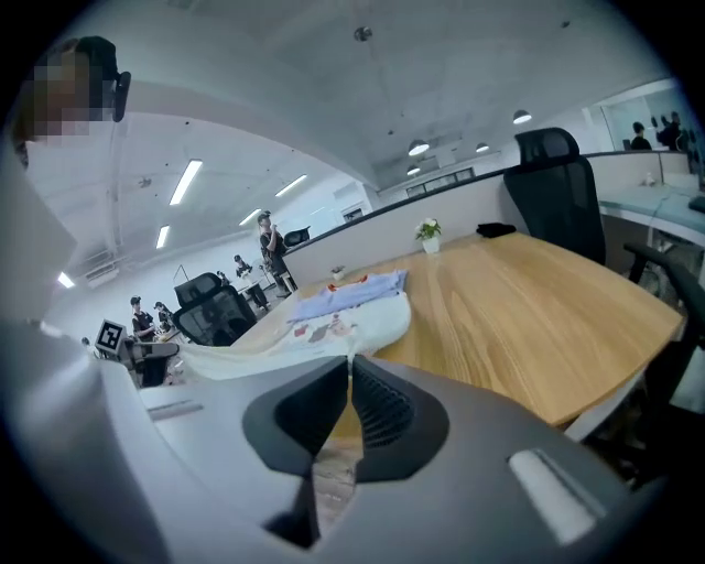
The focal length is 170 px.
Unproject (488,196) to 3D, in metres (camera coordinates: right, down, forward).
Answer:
(0.644, -0.374, 0.619)

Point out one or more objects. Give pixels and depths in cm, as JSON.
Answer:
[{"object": "shirt", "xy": [331, 325], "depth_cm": 45.9}]

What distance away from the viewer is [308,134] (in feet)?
5.399

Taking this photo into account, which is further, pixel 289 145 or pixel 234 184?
pixel 234 184

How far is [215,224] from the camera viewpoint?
492.1 centimetres

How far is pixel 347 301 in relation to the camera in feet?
1.869

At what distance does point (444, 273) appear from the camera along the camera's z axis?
0.481 metres

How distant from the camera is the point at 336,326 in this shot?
0.443m

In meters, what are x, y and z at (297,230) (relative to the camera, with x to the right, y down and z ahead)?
(-0.528, -0.429, 1.536)

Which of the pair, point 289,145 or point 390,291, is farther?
point 289,145

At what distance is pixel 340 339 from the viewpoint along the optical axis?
1.244ft

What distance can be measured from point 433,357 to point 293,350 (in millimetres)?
337

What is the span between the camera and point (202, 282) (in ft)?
3.076

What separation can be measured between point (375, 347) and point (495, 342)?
0.691 ft

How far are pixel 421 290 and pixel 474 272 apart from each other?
161 mm

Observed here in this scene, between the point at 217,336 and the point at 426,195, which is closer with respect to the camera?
the point at 426,195

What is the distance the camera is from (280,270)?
2.525 meters

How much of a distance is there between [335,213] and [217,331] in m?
5.233
